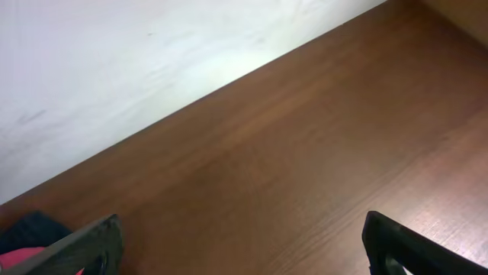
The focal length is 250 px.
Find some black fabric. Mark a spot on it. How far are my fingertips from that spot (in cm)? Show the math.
Where the fingertips would meet: pixel (242, 225), depth ≈ 9.5 cm
Black fabric: pixel (36, 231), depth ≈ 41.5 cm
Forward = object depth - fingertip depth = 41.5 - 9.5 = 32.0 cm
Right of the fingertips ≈ -35.3 cm
Down from the fingertips ≈ 12.5 cm
Total distance = √(forward² + right² + down²) = √(32.0² + (-35.3)² + 12.5²) = 49.3 cm
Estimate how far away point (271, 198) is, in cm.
50.8
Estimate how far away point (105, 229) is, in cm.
8.4
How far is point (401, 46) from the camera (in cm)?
72.6
